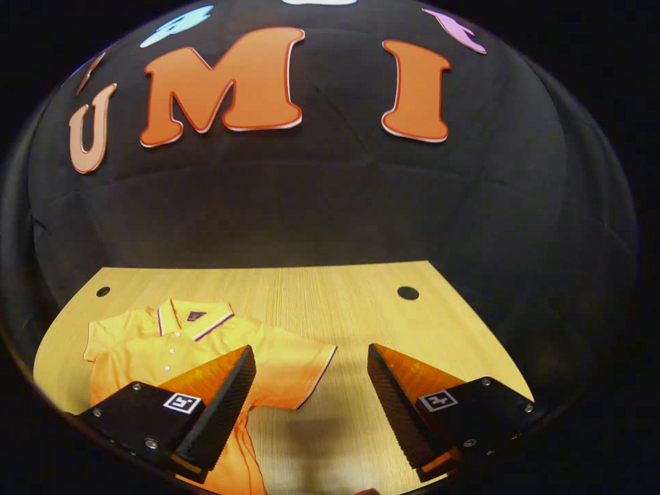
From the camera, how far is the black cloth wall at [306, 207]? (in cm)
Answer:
47.5cm from the camera.
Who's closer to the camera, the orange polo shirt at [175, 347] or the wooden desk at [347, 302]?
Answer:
It's the orange polo shirt.
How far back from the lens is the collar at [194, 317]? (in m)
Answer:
About 0.364m.
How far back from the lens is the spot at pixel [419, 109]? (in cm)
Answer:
It's about 33.1cm away.
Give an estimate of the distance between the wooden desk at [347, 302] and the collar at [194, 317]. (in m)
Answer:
Roughly 0.318m in a straight line.
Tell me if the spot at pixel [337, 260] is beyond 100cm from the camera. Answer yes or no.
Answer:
No
